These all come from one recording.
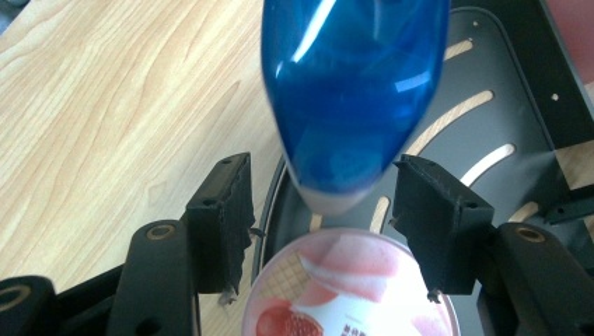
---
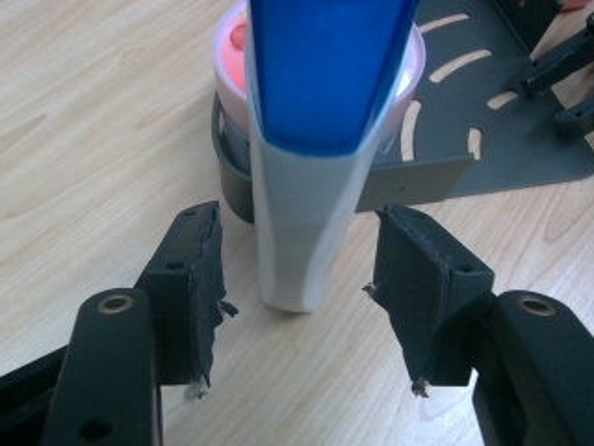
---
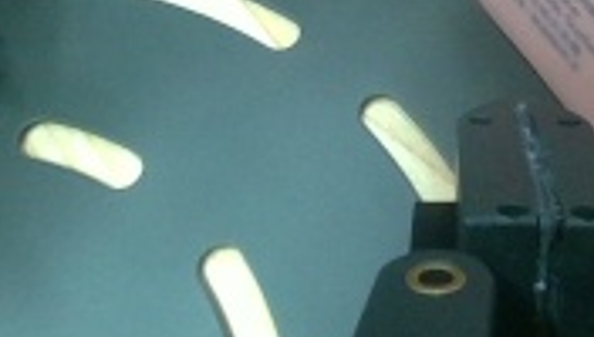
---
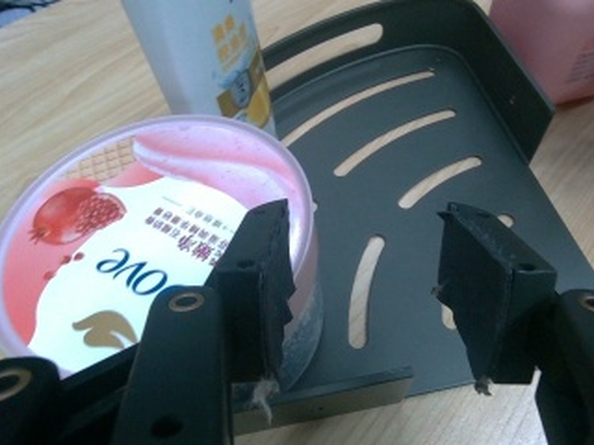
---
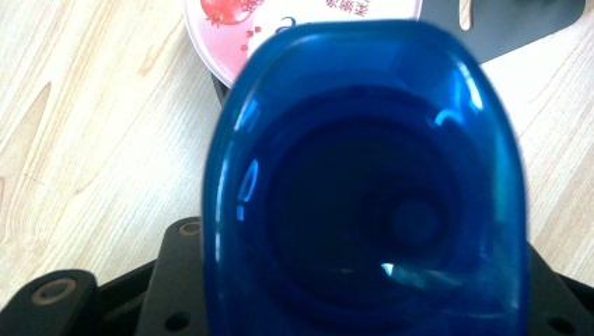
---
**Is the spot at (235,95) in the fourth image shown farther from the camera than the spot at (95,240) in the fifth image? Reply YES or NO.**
NO

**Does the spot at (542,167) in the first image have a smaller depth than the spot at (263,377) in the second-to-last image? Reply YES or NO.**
NO

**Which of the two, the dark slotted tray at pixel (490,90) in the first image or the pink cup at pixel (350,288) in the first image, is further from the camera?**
dark slotted tray

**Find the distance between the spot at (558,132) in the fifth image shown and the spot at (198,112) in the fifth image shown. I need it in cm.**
22.7

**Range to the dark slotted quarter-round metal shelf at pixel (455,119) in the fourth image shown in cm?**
23.4

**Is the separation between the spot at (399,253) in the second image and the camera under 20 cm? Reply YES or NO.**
YES

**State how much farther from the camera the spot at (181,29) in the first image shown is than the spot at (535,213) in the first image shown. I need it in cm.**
3.9

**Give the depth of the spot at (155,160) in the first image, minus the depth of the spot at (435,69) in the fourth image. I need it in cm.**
-3.6

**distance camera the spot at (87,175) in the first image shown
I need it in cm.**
22.8

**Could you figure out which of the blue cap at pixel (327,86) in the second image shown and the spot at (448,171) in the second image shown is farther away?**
spot at (448,171) in the second image shown

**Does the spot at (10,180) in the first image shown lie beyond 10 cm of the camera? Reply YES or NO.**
YES

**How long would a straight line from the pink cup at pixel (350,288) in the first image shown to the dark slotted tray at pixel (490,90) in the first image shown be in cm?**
17.6

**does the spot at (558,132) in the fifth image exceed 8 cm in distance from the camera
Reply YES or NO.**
YES

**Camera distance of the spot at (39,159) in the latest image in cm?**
20.4

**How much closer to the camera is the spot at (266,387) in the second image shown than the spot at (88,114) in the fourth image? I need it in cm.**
9.6

